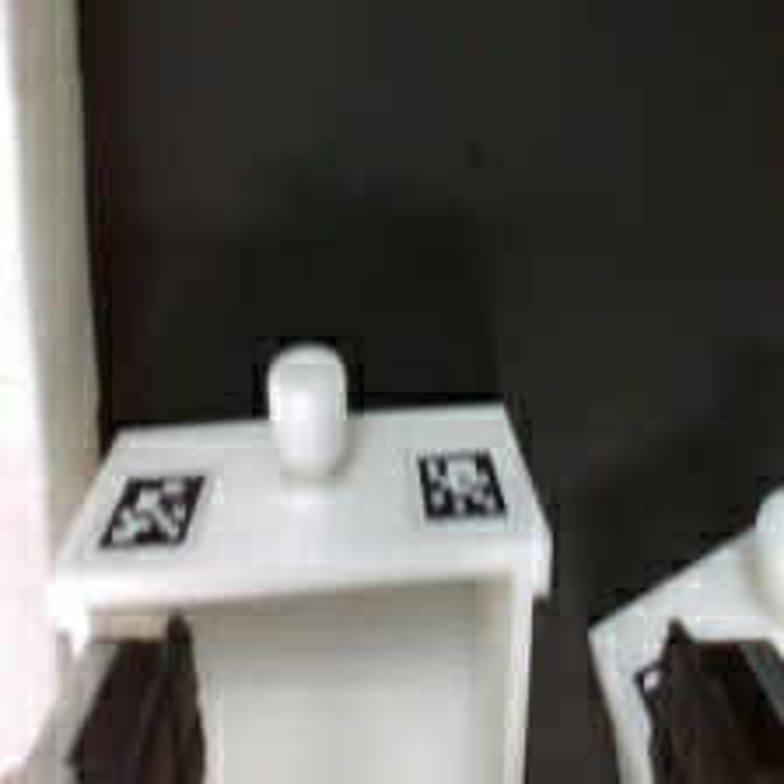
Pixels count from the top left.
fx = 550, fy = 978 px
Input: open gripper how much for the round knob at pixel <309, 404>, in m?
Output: Close to 0.018 meters.
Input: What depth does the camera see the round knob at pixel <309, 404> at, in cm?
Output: Depth: 13.3 centimeters.
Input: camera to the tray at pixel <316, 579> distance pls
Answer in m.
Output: I'd estimate 0.126 meters.
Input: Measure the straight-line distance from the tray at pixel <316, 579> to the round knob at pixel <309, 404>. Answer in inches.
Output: They're about 0.9 inches apart.
